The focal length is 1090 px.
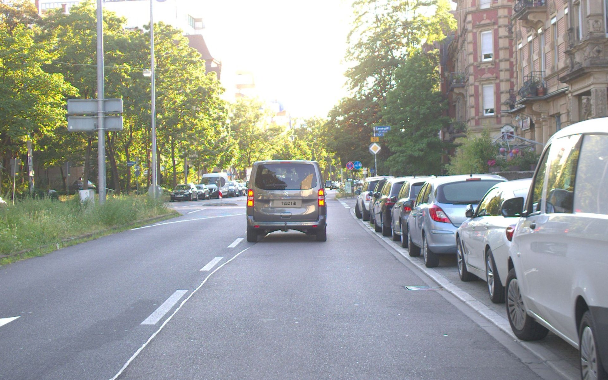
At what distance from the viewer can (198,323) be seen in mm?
11247

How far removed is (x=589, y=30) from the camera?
35214 mm

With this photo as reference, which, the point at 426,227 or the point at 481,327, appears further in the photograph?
the point at 426,227

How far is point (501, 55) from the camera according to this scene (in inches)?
2813

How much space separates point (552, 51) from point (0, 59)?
32.6m

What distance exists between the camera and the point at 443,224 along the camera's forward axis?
17495 mm

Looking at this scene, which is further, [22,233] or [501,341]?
[22,233]

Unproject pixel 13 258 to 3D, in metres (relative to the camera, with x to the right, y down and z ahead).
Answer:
(-4.90, 1.15, 18.40)

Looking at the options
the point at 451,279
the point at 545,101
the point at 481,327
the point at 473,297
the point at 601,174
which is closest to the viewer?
the point at 601,174

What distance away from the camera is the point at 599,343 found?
6.81 metres

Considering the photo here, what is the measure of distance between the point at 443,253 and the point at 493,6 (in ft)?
188

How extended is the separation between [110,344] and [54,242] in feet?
42.2

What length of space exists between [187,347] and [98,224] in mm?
18927

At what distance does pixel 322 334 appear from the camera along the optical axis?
1046 cm

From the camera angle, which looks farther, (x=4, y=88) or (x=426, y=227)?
(x=4, y=88)

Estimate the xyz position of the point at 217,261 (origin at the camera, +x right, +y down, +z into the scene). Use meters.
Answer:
(-1.53, 1.24, 19.25)

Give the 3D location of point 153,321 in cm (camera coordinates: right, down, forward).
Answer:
(-157, 135, 1136)

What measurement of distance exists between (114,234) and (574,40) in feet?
71.5

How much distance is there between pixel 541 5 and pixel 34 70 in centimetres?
3133

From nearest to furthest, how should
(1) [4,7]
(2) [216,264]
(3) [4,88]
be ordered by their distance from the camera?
(2) [216,264], (3) [4,88], (1) [4,7]

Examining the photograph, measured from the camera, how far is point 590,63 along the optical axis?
34.0m

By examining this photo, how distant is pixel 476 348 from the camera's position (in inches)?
385

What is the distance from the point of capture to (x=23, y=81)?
63.9 meters
